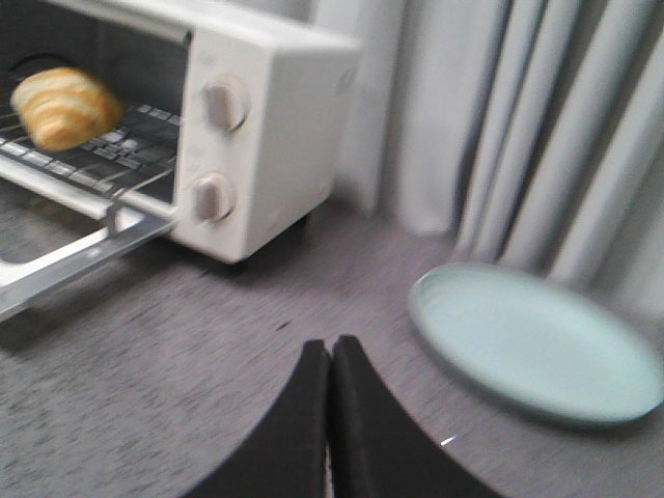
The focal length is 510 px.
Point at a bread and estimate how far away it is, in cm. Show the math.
Location: (65, 108)
Edges: (23, 125), (106, 87)
Size in pixels = √((106 − 23)² + (125 − 87)²) = 91 px
Real size ≈ 7.4 cm
Distance = focal length × real size ÷ size in pixels = 510 × 7.4 ÷ 91 = 41.5 cm
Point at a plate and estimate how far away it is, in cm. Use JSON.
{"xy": [533, 341], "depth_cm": 46.5}
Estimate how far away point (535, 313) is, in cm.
51.0
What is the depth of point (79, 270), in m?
0.347
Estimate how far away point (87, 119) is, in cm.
42.5
